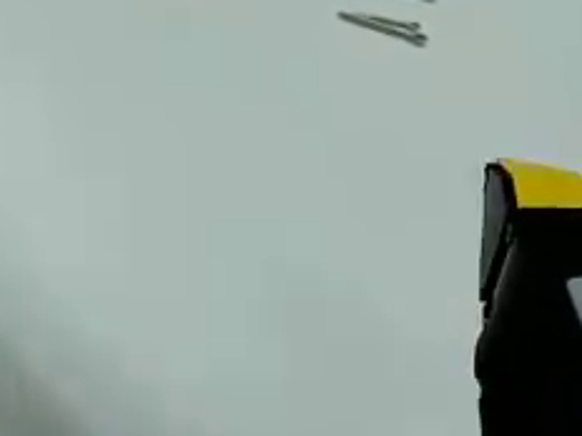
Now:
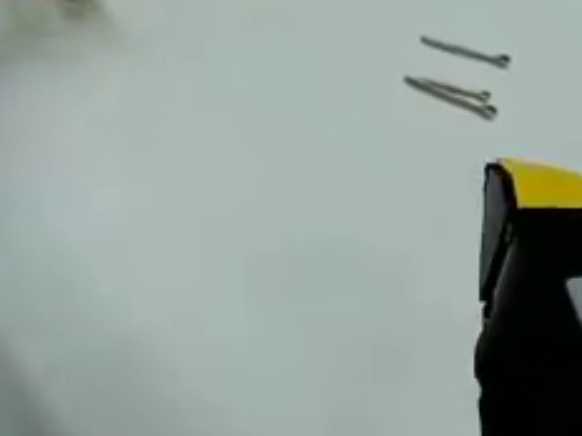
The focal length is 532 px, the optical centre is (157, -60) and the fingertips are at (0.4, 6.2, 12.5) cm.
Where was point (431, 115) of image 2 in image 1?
[365, 46]
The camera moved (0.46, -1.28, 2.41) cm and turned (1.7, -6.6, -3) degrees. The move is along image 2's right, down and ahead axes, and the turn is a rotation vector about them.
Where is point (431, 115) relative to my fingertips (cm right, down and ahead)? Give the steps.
In image 1: (365, 46)
Lens distortion: too large to triangulate
Estimated depth ≈ 21.8 cm
Right of the camera ≈ 13.0 cm
Down from the camera ≈ 8.3 cm
Offset = (right, down, depth) - fingertips = (13.0, 8.3, 21.8) - (0.4, 6.2, 12.5) = (12.6, 2.1, 9.3) cm
Between the fingers? no
